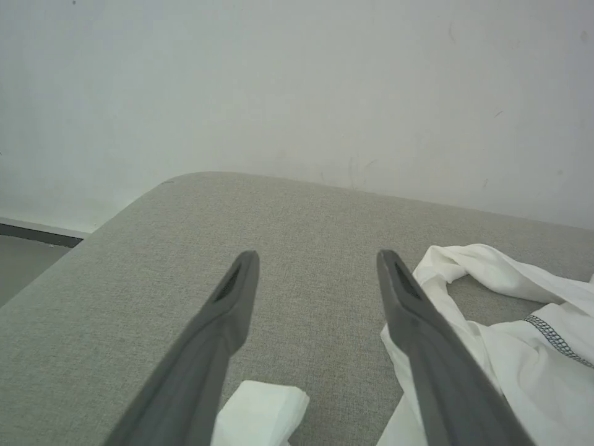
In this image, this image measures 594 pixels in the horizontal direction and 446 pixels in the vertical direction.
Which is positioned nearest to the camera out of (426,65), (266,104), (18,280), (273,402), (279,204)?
(273,402)

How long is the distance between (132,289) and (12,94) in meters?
0.71

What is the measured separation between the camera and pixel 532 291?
244 mm

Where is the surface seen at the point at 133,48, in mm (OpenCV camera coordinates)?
(-300, -319, 571)

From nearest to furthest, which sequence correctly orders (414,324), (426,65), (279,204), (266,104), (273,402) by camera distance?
(414,324)
(273,402)
(279,204)
(426,65)
(266,104)

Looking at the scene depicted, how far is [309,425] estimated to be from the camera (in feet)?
0.59

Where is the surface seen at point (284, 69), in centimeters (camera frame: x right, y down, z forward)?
(-2.2, -26.7, 53.0)

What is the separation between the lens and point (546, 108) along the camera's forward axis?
460 mm

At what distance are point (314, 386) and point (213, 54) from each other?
0.55 m

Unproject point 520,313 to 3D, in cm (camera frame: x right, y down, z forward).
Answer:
(19.0, 7.8, 24.1)

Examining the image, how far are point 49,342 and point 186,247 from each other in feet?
0.42

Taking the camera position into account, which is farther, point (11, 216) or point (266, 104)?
point (11, 216)

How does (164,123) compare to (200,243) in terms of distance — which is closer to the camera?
(200,243)

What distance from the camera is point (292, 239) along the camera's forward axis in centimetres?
33.1

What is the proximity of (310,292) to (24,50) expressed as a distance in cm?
77.1

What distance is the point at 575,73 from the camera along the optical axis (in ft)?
1.39

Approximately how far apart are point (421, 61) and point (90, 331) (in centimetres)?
54.5

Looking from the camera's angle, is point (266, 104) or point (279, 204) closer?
point (279, 204)

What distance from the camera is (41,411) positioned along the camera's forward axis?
19.1cm

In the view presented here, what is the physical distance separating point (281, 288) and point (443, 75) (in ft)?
1.46

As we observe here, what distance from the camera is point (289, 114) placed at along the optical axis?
22.48 inches

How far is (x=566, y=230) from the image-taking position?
1.271 feet

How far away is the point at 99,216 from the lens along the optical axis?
82.9cm
